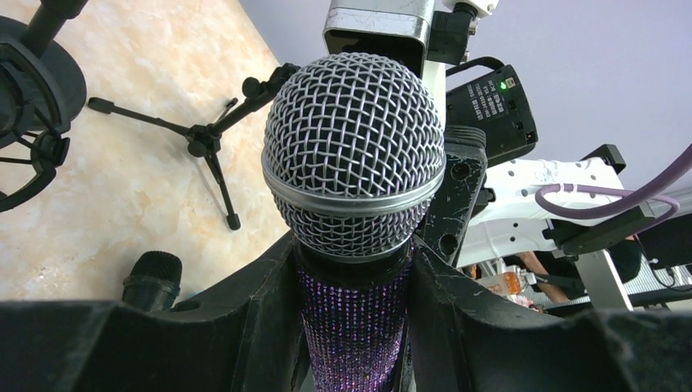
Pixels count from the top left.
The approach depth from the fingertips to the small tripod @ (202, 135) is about 10.1 inches.
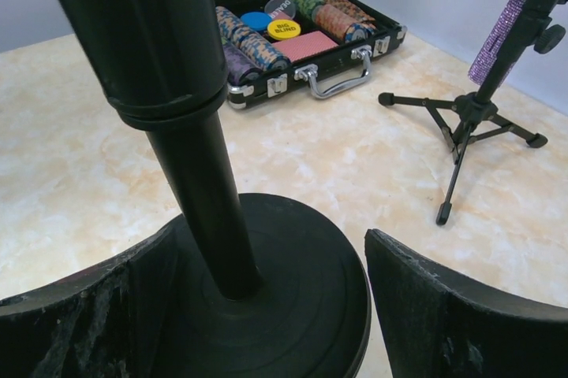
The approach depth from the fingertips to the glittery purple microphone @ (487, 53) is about 10.3 inches.
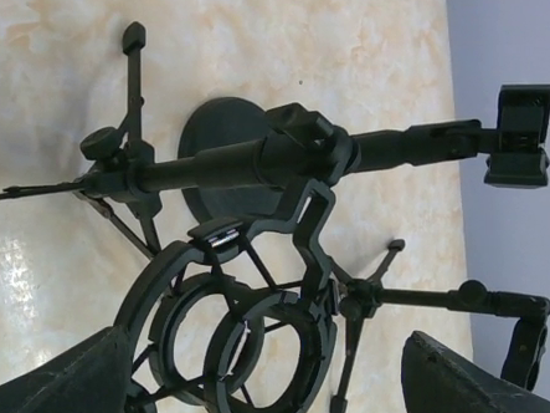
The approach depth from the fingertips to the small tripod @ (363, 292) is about 9.1 inches.
